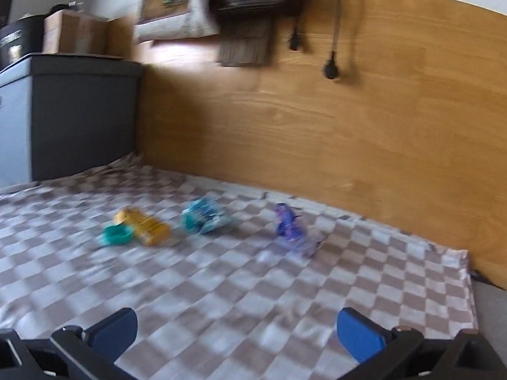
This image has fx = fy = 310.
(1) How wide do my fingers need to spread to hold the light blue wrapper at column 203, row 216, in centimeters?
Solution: 7.5 cm
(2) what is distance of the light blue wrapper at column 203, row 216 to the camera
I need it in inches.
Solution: 20.8 in
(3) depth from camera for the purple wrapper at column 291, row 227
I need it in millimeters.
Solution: 482 mm
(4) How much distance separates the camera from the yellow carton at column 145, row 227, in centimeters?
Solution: 48.0 cm
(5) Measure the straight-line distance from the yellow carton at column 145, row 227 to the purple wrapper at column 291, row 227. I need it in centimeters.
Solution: 23.3 cm
